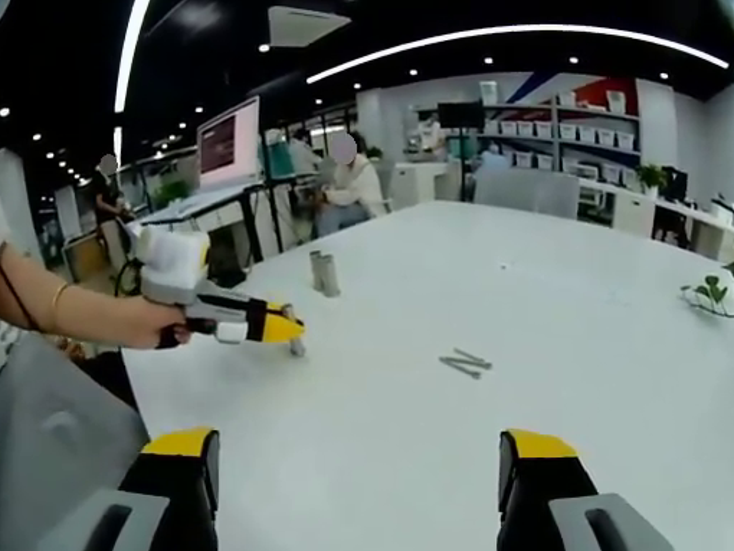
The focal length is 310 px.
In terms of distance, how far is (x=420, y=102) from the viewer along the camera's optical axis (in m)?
5.317

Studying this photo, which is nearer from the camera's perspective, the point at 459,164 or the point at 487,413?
the point at 487,413

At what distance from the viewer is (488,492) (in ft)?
0.549

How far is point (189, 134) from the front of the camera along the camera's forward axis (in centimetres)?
455.8

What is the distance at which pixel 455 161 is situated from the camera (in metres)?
3.906

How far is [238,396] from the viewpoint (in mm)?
284

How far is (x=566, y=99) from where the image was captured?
3.582 metres

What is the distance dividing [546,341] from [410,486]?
9.75 inches

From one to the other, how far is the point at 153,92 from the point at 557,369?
5.415 m

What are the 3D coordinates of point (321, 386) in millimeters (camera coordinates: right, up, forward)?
(-46, -114, 296)

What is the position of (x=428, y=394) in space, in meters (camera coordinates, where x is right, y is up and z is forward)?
(0.060, -0.114, 0.273)

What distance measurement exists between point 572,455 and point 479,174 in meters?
1.258

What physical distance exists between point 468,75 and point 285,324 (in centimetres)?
617.2

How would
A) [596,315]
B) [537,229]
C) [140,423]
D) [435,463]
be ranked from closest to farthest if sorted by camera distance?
[435,463]
[140,423]
[596,315]
[537,229]

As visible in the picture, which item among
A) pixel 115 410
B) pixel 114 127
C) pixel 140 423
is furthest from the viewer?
pixel 114 127

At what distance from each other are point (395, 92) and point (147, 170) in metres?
5.052

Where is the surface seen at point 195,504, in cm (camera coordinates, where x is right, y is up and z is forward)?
(-4.8, -6.4, 5.7)

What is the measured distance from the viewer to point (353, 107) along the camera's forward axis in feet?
17.717

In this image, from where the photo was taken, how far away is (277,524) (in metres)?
0.154

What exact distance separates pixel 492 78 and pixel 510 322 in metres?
6.088

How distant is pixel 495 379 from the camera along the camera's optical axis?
0.281m

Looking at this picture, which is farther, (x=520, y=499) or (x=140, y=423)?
(x=140, y=423)

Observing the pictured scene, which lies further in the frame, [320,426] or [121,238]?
[121,238]
